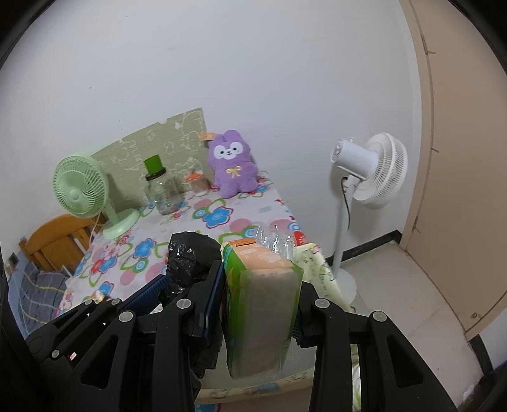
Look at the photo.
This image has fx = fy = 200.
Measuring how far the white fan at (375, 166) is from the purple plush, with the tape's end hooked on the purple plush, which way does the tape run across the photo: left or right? Right
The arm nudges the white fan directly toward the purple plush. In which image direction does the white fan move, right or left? Left
